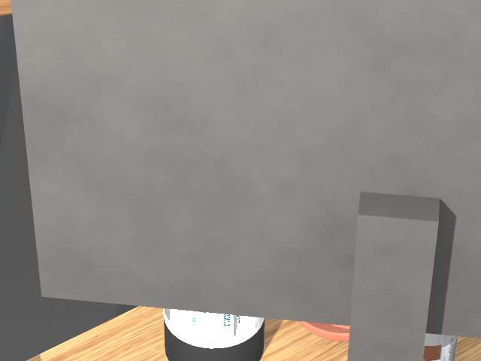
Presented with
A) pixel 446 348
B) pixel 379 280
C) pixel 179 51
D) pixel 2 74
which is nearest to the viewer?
pixel 179 51

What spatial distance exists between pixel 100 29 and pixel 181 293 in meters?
0.234

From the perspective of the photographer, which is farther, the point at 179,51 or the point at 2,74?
the point at 2,74

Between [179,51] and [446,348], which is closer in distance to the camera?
[179,51]

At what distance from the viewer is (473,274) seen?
105.0 cm

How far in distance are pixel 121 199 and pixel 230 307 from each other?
0.125 m

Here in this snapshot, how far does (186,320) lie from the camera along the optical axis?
1223 millimetres

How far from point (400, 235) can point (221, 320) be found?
259mm

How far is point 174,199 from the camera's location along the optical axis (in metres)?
1.044

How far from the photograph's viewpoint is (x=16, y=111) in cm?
262.2

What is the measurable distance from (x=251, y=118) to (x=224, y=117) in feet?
0.061

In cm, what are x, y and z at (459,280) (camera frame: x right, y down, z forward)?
(15.9, 7.3, 105.6)

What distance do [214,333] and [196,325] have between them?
0.055ft

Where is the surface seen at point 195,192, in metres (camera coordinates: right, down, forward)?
(-0.032, 0.009, 1.038)

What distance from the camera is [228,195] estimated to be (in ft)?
3.397

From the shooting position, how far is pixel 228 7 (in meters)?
0.941

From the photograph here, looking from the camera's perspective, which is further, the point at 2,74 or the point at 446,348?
the point at 2,74

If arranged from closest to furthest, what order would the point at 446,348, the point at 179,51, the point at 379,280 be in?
the point at 179,51, the point at 379,280, the point at 446,348

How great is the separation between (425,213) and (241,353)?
0.306m

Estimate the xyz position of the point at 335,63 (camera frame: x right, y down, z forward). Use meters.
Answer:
(0.062, -0.077, 0.956)

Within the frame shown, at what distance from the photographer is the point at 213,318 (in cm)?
121.3

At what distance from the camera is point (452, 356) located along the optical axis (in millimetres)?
1246

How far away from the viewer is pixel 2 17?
113.19 inches
